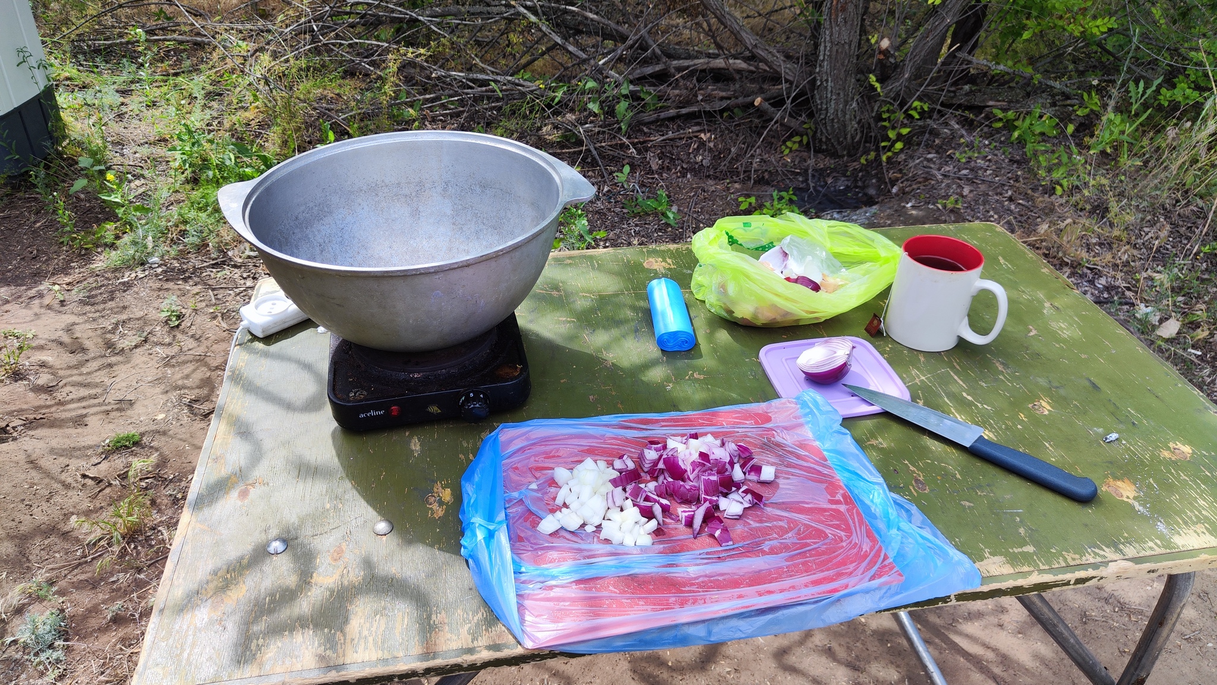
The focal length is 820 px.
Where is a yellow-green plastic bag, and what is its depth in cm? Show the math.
Pixel: (766, 286)
Edge pixels: (693, 272), (895, 264)
Span in the image = sqrt((895 - 693)^2 + (272 - 264)^2) = 202 px
Physical span ≈ 23.2 cm
Depth = focal length * physical span / span in the image = 820 * 23.2 / 202 = 94.2 cm
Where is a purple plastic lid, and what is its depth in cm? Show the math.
Pixel: (834, 392)
Edge pixels: (761, 362), (908, 389)
Span in the image = sqrt((908 - 761)^2 + (389 - 362)^2) = 149 px
Physical span ≈ 15.7 cm
Depth = focal length * physical span / span in the image = 820 * 15.7 / 149 = 86.4 cm
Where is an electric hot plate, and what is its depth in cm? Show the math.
Pixel: (428, 379)
Edge pixels: (328, 392), (526, 370)
Span in the image = sqrt((526 - 328)^2 + (392 - 370)^2) = 199 px
Physical span ≈ 18.5 cm
Depth = focal length * physical span / span in the image = 820 * 18.5 / 199 = 76.2 cm
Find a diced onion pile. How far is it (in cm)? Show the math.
Pixel: (658, 492)
Edge pixels: (537, 525), (773, 472)
Span in the image = sqrt((773 - 537)^2 + (525 - 472)^2) = 242 px
Physical span ≈ 20.8 cm
Depth = focal length * physical span / span in the image = 820 * 20.8 / 242 = 70.5 cm
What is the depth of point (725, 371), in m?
0.867
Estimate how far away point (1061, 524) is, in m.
0.705
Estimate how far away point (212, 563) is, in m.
0.666
